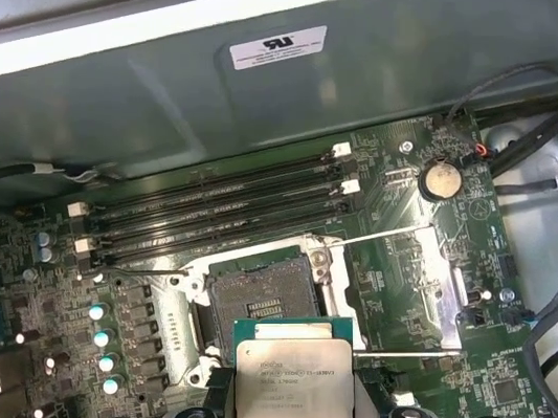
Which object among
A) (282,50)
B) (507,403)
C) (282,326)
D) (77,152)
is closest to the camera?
(282,50)

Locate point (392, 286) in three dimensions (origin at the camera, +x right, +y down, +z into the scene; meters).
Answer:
(0.064, 0.044, 0.235)

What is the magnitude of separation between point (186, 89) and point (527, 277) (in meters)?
0.223

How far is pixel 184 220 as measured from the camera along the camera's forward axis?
236 millimetres

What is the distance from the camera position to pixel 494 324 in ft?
0.764

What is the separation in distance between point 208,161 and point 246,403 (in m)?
0.140

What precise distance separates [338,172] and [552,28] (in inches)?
4.30

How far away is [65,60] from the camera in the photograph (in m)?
0.093

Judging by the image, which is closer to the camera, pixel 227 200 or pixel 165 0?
pixel 165 0

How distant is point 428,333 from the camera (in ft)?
0.761

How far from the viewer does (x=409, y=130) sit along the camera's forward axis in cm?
24.4

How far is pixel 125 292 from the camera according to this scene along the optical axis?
233 mm

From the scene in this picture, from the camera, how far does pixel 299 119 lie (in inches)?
8.40

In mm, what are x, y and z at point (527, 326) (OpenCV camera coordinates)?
(139, 66, 232)

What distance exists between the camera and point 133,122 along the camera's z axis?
0.550ft

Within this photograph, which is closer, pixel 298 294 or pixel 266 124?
pixel 266 124

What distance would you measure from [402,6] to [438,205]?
0.458 feet

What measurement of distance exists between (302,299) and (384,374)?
5.9 centimetres

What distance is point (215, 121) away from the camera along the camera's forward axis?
0.605 ft

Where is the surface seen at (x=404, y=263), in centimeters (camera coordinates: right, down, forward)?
(7.1, 3.1, 23.6)

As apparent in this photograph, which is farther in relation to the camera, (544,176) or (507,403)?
(544,176)

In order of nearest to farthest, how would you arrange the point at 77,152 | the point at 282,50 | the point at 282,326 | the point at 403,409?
the point at 403,409 → the point at 282,50 → the point at 282,326 → the point at 77,152

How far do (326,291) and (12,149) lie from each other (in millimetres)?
164
